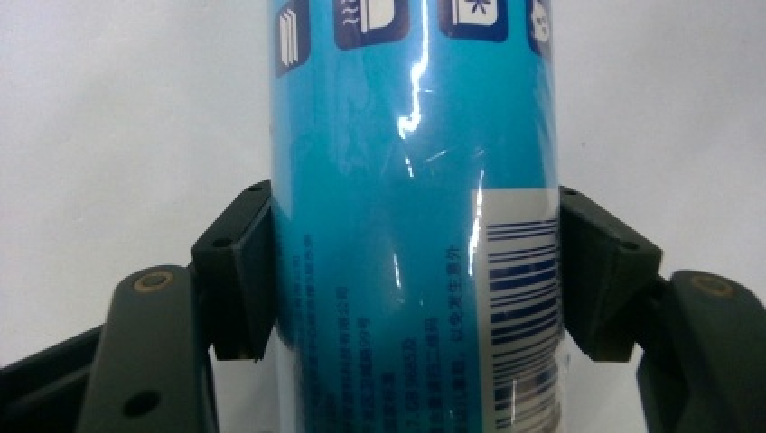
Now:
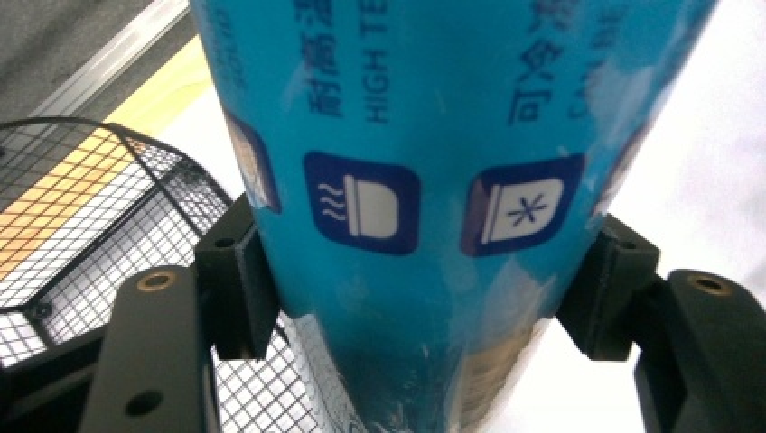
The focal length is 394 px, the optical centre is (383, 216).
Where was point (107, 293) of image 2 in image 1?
out of view
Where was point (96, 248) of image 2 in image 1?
out of view
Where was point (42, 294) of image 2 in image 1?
out of view
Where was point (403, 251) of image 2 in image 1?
moved
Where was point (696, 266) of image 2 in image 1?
[711, 182]
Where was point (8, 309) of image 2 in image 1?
out of view
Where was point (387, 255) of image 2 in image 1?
moved
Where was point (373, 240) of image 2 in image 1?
moved
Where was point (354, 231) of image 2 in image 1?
moved
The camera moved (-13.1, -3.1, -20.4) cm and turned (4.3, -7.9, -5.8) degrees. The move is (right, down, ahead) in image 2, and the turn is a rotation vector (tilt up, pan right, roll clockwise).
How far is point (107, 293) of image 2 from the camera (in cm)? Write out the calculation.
Match in image 1: out of view, so can't triangulate
Depth by eye: about 34.1 cm
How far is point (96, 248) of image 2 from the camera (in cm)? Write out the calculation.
Match in image 1: out of view, so can't triangulate
Depth by eye: about 34.5 cm
